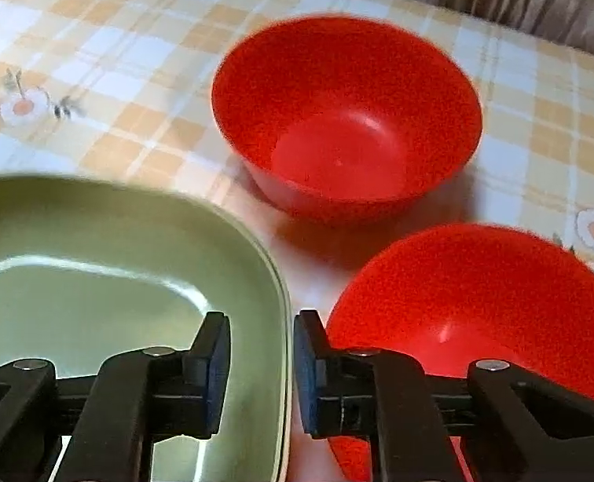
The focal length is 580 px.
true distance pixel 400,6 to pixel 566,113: 5.4 inches.
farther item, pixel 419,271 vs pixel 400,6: Pixel 400,6.
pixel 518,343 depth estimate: 8.3 inches.
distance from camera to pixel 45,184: 7.5 inches.
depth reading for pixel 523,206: 10.8 inches.
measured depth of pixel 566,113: 12.4 inches.
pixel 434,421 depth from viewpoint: 3.0 inches.
